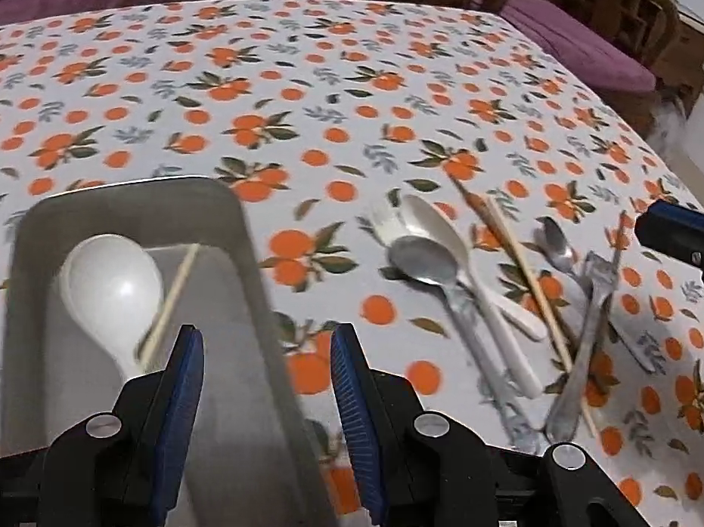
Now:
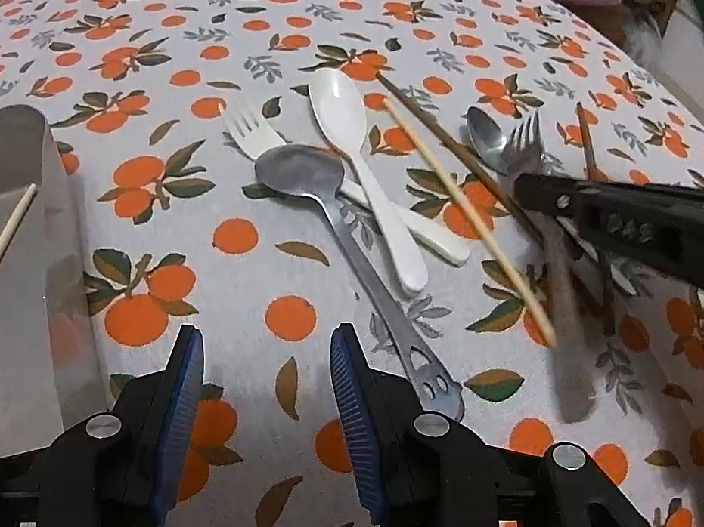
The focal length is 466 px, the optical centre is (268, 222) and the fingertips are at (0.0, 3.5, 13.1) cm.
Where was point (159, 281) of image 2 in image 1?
[321, 343]
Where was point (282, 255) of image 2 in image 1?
[414, 328]
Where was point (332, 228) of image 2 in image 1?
[450, 309]
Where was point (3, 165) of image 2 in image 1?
[180, 225]
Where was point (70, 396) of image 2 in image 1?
[291, 436]
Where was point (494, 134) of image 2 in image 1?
[562, 239]
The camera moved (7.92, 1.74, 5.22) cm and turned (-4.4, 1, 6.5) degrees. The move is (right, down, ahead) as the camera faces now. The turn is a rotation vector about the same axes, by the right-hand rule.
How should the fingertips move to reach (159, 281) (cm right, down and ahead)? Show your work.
In image 1: (321, 343)
Lens distortion: small
Without the rotation = (321, 343) rotated by (4.4, -1, -6.5) degrees = (323, 299)
Parallax in x = 323 - 159 = 164 px
Pixels from centre = 323 - 268 = 55 px
Depth = (focal length * move right - pixels from centre * move ahead) / parallax = (466 * 7.92 - 55 * 5.22) / 164 = (3690.72 - 287.1) / 164 = 3403.62 / 164 = 20.8 cm
Right of the camera ≈ -5.0 cm
Down from the camera ≈ 2.7 cm
Offset = (right, down, depth) - fingertips = (-5.0, 2.7, 20.8) - (0.0, 3.5, 13.1) = (-5.0, -0.8, 7.7) cm
Would closing now pinch that exact spot? no
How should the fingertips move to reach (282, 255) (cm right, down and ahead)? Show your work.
In image 1: (414, 328)
Lens distortion: too large to triangulate
Estimated depth ≈ 20.9 cm
Right of the camera = (x - centre x) * depth / focal length = (282 - 268) * 20.9 / 466 = 0.6 cm
Down from the camera = (y - centre y) * depth / focal length = (255 - 222) * 20.9 / 466 = 1.5 cm
Offset = (right, down, depth) - fingertips = (0.6, 1.5, 20.9) - (0.0, 3.5, 13.1) = (0.6, -2.0, 7.8) cm
Would closing now pinch that exact spot? no
